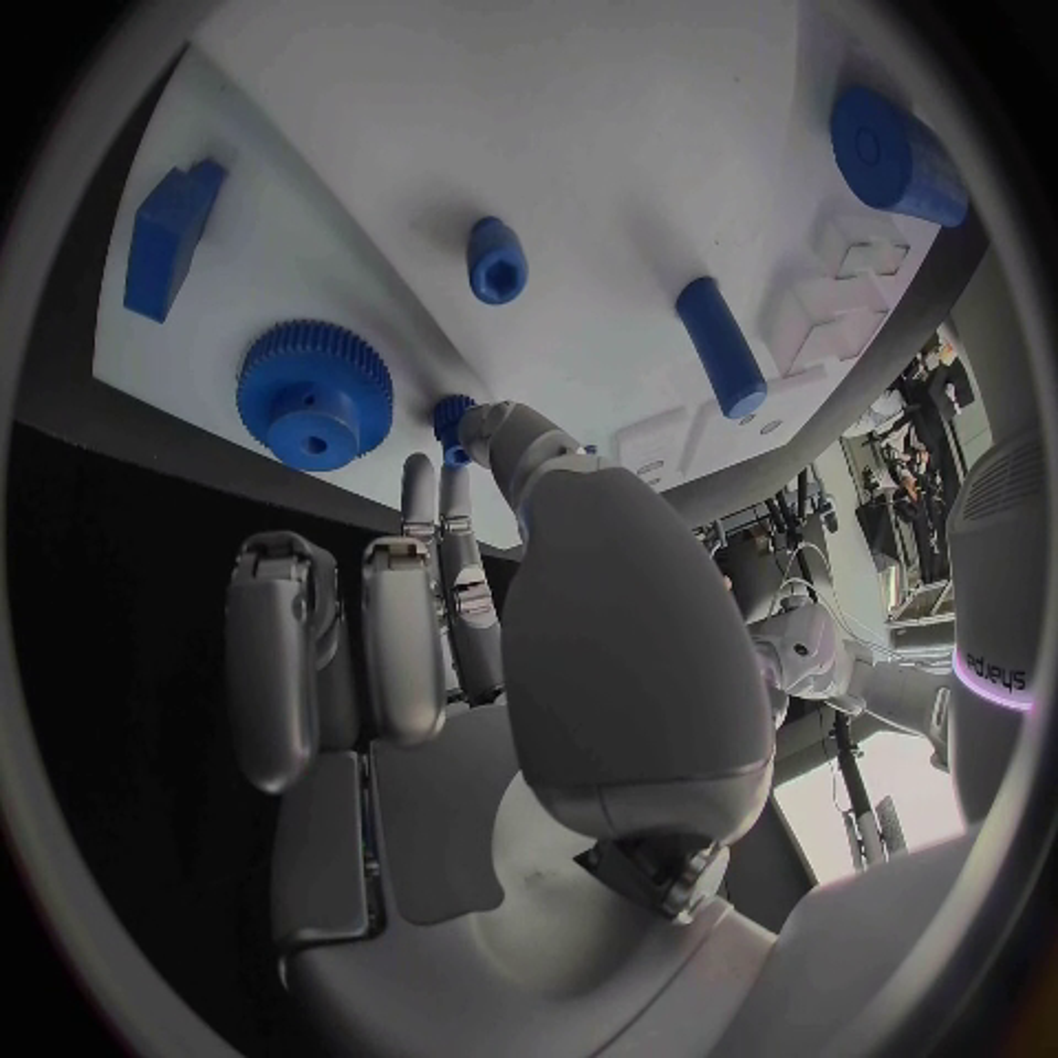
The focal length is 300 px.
> Report the depth value at the blue gear at (316, 391). [centimeters]
Roughly 8.1 cm from the viewpoint.
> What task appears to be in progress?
The robotic hand appears to be grasping or handling a small blue gear.
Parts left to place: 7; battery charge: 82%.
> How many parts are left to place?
7 parts
> How far is the blue peg at (721, 342) from where the picture was taken (centimeters)?
About 7.2 cm.
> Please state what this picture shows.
The picture shows a silver robotic hand reaching toward blue parts, including gears and cylinders, on a white work surface.
> Determine the length of the short blue plug at (497, 258). [centimeters]
Maybe 1.7 cm.
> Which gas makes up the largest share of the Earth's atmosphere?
Nitrogen
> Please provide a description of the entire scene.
A wide-angle view with dark, rounded edges shows a grey robotic hand at a white table. Several blue parts of various shapes rest on the table, along with some pale fixtures near its edge. Further robotic equipment and a cluttered room are visible on the right.
